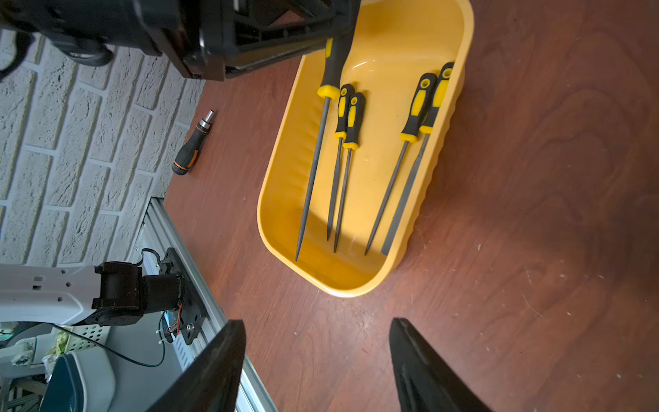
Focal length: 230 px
Q: State the gripper-frame displacement from the fingertips to the tray at (410,35). In m, please.
A: Right 0.087 metres, up 0.123 metres, forward 0.205 metres
